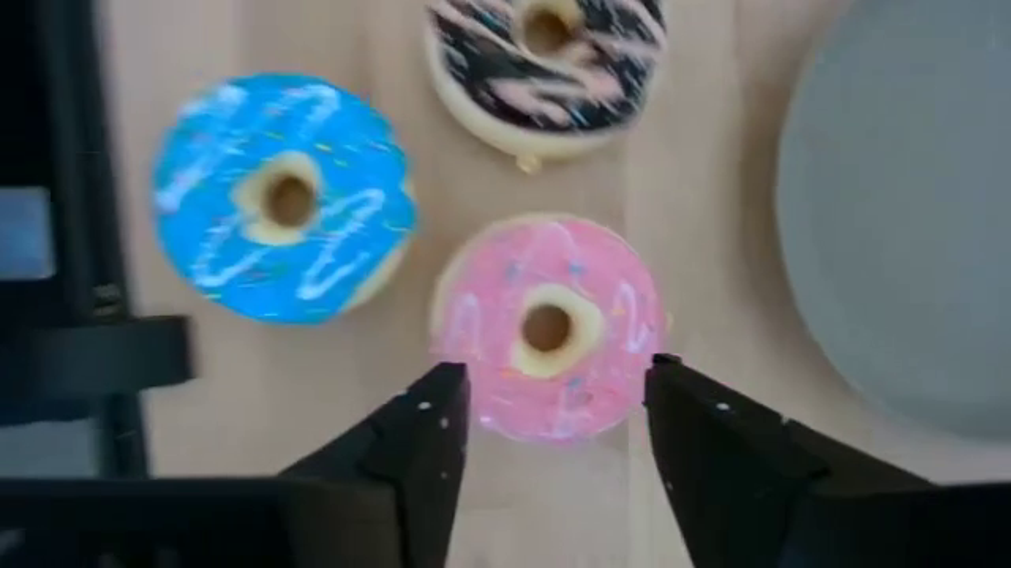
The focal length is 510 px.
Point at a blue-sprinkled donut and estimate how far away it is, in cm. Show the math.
Pixel: (275, 127)
Edges: (166, 139), (399, 255)
Size in pixels = √((399 - 166)² + (255 - 139)²) = 260 px
Actual size ≈ 8.1 cm
Distance = focal length · actual size / size in pixels = 510 · 8.1 / 260 = 15.9 cm
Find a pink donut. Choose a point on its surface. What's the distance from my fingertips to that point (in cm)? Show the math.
Where the fingertips would meet: at (555, 373), depth ≈ 10.9 cm
Pink donut: at (548, 269), depth ≈ 17.5 cm
Ahead = object depth - fingertip depth = 17.5 - 10.9 = 6.6 cm
Right of the fingertips ≈ 0.4 cm
Down from the fingertips ≈ -2.4 cm
Straight-line distance = √(ahead² + right² + down²) = √(6.6² + 0.4² + (-2.4)²) = 7.0 cm
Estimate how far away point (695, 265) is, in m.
0.209
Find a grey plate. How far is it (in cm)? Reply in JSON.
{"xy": [893, 196], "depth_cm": 20.9}
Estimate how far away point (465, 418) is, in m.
0.095
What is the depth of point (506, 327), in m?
0.176
